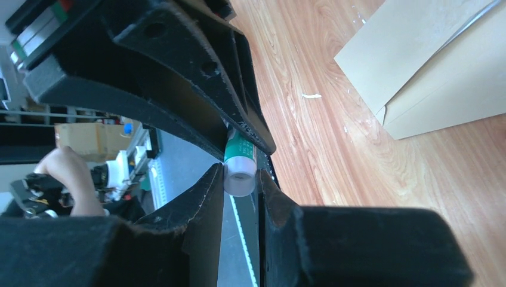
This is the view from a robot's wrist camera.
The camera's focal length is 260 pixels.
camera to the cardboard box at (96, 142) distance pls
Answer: 3.587 m
